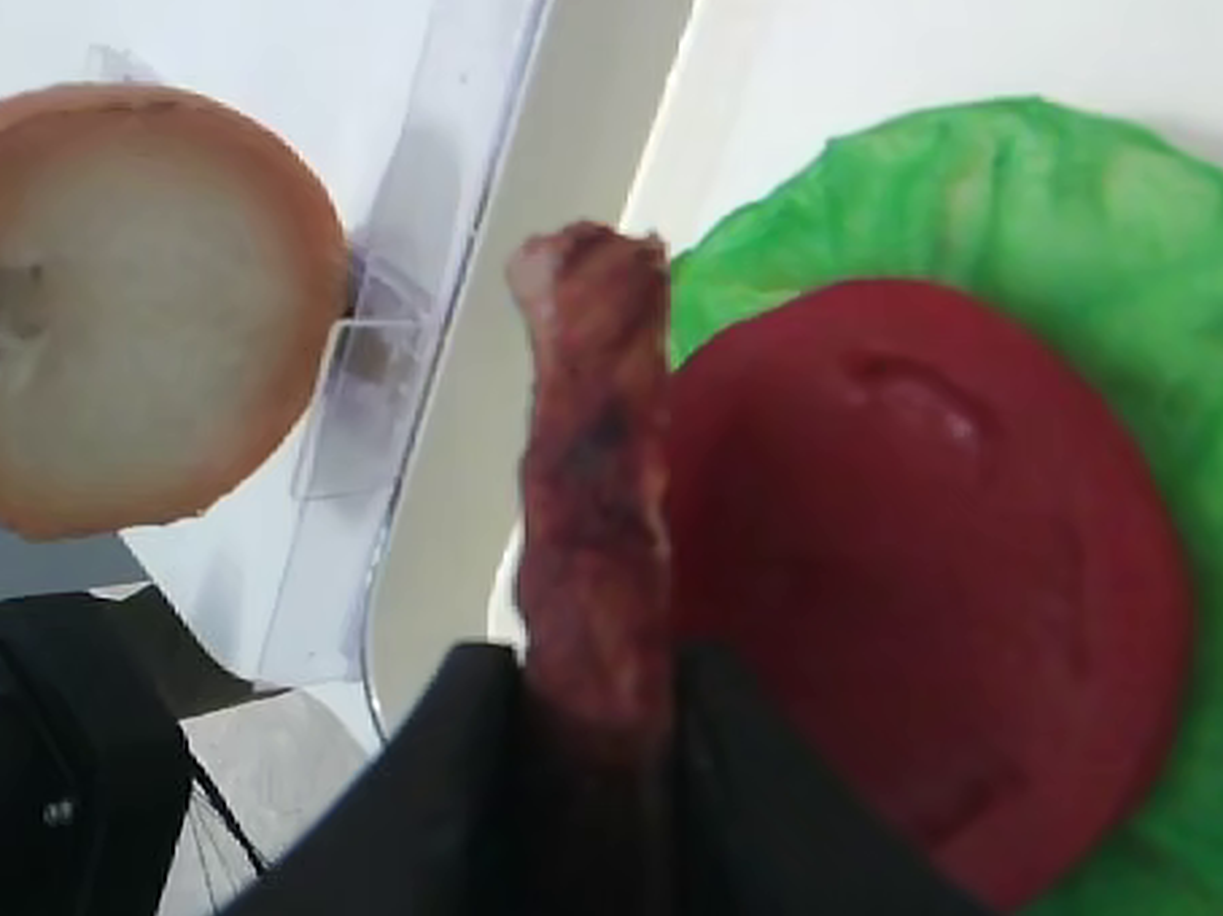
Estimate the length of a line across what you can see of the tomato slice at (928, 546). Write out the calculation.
True span: about 7.5 cm
Edges: (706, 345), (1163, 760)
Span in pixels = sqrt((1163 - 706)^2 + (760 - 345)^2) = 617 px
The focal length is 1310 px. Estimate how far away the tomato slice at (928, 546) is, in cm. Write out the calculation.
Depth = focal length * true span / span in pixels = 1310 * 7.5 / 617 = 15.9 cm
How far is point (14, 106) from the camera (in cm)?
23.1
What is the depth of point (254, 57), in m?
0.323
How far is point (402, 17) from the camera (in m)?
0.281
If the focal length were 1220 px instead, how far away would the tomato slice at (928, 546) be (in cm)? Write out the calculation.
Depth = focal length * true span / span in pixels = 1220 * 7.5 / 617 = 14.8 cm
